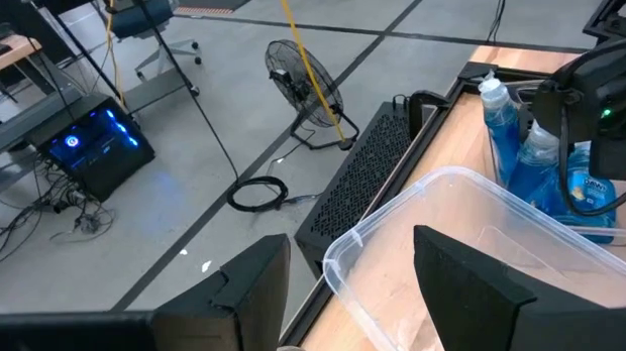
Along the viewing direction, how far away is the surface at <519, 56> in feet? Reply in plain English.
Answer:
Measured from the camera, the surface at <519, 56> is 2.3 ft away.
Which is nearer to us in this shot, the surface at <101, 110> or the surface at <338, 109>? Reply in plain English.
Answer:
Comparing the surface at <101, 110> and the surface at <338, 109>, the smaller distance from the camera belongs to the surface at <338, 109>.
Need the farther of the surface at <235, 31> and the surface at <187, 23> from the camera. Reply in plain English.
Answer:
Checking the surface at <235, 31> against the surface at <187, 23>, the farther from the camera turns out to be the surface at <187, 23>.
